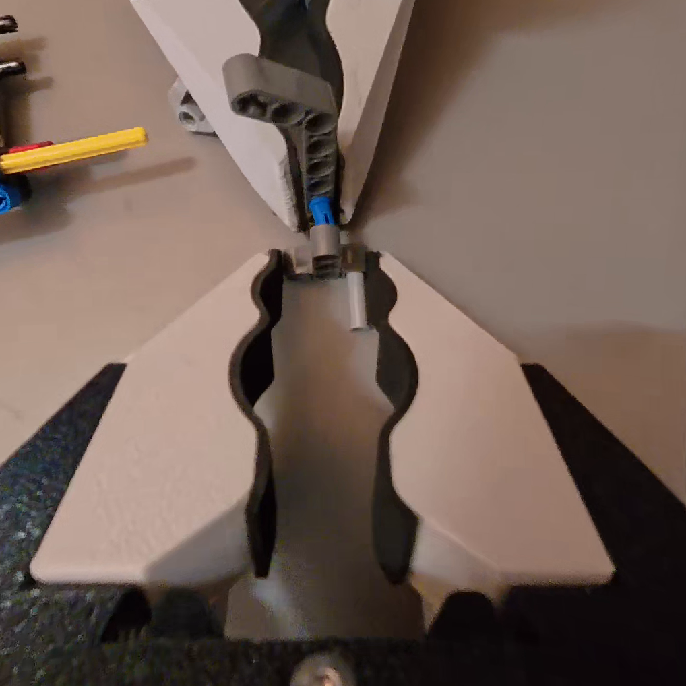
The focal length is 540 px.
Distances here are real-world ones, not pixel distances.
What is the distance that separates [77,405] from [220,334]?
2.8 centimetres

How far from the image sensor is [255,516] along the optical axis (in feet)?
0.235

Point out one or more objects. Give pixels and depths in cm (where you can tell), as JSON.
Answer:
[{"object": "small grey connector", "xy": [325, 259], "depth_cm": 14.2}, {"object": "light grey pin", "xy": [357, 302]}, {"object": "grey L-shaped beam", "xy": [284, 100], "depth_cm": 9.9}, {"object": "blue pin", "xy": [320, 209], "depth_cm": 13.8}]

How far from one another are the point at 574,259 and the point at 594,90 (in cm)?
5.4

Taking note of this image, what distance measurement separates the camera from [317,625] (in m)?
0.136

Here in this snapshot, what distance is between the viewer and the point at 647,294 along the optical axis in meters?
0.148

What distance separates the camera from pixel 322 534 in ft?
0.460

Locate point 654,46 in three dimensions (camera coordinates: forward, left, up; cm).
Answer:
(16.3, -9.4, 9.0)

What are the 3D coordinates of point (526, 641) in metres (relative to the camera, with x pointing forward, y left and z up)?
(0.063, -0.020, -0.033)

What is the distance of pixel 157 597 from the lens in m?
0.064

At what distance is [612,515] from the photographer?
7.2 centimetres

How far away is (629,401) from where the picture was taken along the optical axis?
143mm

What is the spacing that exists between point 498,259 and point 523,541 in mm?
98

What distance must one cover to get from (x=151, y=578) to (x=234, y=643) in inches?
0.59

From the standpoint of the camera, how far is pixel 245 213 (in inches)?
6.26
